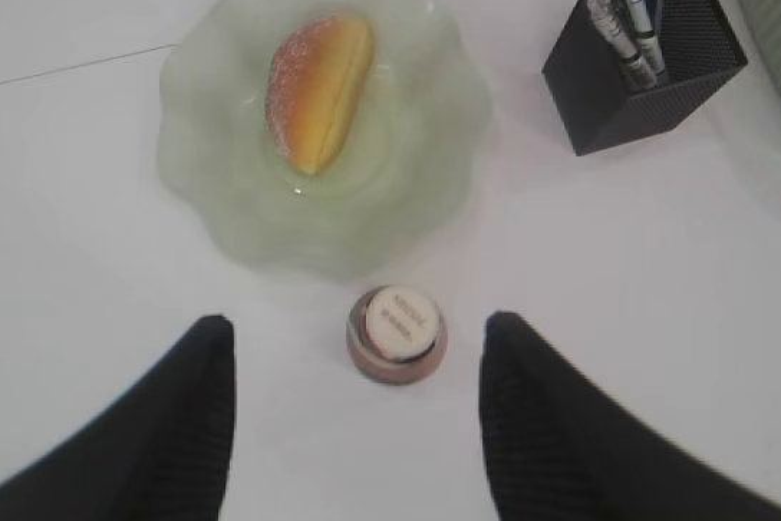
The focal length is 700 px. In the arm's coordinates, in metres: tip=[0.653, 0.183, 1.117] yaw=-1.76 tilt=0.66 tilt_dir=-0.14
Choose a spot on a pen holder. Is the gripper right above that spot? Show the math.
Pen holder: at (603, 112)
Where the gripper would land: (366, 386)
Error right in the picture ≈ 0.143 m
Error up in the picture ≈ 0.161 m
Picture right, in the arm's axes = (cos(yaw), sin(yaw)) = (cos(-1.76), sin(-1.76)) = (-0.188, -0.982)
Picture up, in the arm's axes = (-sin(yaw), cos(yaw)) = (0.982, -0.188)
Move = error right × picture right + error up × picture up = 0.143 × (-0.188, -0.982) + 0.161 × (0.982, -0.188) = (0.131, -0.171) m
Goal = tip + move = (0.653, 0.183) + (0.131, -0.171) = (0.784, 0.012) m
Distance to move = √(0.131² + (-0.171)²) = 0.215 m
Lined up (within 0.02 m)? 0.215 ≥ 0.02, so no
